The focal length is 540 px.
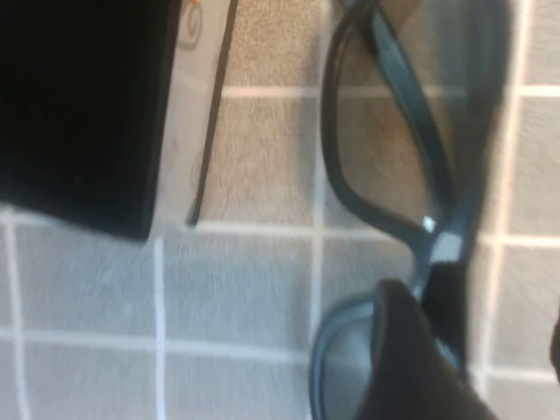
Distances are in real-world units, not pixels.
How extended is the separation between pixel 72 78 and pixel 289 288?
0.283 feet

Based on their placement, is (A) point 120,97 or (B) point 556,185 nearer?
(A) point 120,97

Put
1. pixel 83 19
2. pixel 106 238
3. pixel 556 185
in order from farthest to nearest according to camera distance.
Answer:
pixel 106 238 > pixel 556 185 > pixel 83 19

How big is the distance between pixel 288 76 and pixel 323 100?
0.040ft

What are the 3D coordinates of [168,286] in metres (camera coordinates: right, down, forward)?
(-0.036, 0.024, 0.173)

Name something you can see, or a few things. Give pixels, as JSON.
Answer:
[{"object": "glasses", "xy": [382, 138]}]

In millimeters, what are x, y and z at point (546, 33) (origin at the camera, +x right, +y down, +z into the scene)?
(70, -46, 145)

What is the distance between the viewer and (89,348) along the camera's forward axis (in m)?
0.180

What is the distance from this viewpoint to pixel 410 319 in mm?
96

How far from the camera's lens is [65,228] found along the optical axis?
0.175 m

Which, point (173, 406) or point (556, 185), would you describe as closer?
point (556, 185)

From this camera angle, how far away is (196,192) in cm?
16.4

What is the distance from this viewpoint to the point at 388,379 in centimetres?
7.7

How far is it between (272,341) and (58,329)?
0.234 ft

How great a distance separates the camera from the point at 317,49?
0.505ft

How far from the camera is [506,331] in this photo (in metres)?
0.160

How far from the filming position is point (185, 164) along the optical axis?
0.150m

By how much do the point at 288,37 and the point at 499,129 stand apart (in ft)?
0.208
